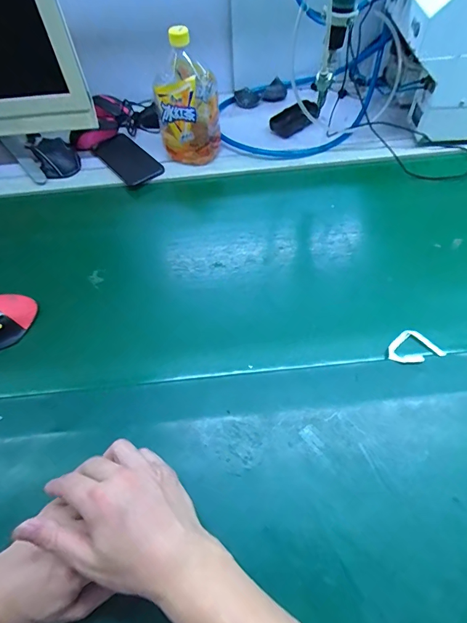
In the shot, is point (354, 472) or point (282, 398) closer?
point (354, 472)

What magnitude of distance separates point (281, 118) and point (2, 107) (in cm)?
50.0

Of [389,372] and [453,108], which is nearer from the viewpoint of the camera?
[389,372]

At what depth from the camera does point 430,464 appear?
41.2 cm

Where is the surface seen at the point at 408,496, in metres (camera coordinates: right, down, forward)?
(0.180, 0.189, 0.396)

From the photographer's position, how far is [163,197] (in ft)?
2.325

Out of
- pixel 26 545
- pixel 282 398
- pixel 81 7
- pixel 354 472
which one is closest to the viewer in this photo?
pixel 26 545

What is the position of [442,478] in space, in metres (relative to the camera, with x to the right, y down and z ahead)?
(0.218, 0.175, 0.404)

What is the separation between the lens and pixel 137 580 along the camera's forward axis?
295mm

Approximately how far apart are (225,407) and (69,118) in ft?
1.987

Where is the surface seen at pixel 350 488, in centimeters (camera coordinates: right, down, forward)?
(12.1, 18.4, 40.2)

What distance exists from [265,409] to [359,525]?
0.147 metres

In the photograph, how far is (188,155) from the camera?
689 mm

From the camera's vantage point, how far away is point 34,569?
0.329 meters

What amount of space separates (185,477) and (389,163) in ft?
2.047

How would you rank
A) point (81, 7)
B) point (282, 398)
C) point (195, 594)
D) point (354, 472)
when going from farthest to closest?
point (81, 7) → point (282, 398) → point (354, 472) → point (195, 594)

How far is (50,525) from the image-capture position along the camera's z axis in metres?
0.316

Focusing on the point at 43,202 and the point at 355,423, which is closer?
the point at 355,423

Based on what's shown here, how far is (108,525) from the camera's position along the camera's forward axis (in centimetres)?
29.8

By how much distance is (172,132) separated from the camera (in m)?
0.677

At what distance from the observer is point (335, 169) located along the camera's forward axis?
720 mm

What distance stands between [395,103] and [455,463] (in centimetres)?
68.4
